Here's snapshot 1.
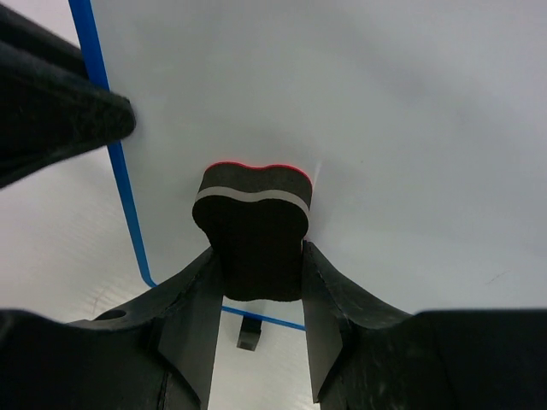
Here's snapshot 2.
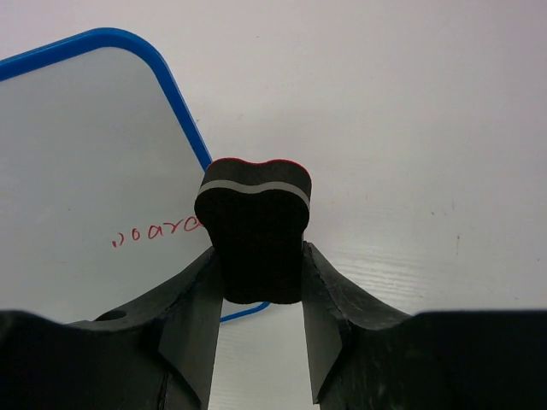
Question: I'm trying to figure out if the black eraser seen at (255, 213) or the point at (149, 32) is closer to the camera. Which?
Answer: The black eraser seen at (255, 213)

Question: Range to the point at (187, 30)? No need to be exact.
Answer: 15 inches

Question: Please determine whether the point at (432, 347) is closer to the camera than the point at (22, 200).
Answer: Yes

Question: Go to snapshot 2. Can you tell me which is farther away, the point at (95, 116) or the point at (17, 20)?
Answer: The point at (17, 20)

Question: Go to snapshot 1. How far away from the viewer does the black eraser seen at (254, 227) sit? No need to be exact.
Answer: 5 inches

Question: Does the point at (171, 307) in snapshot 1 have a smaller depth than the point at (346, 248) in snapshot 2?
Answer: Yes

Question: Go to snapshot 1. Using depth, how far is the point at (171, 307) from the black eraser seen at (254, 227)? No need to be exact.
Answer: 2 inches

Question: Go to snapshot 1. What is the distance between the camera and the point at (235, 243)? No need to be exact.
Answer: 5 inches

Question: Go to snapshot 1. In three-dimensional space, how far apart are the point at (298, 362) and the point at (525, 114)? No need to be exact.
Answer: 8 inches

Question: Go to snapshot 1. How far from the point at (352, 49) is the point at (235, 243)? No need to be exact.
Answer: 3 inches

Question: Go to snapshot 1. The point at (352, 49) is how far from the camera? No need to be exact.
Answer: 4 inches

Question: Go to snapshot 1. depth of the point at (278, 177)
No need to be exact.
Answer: 5 inches

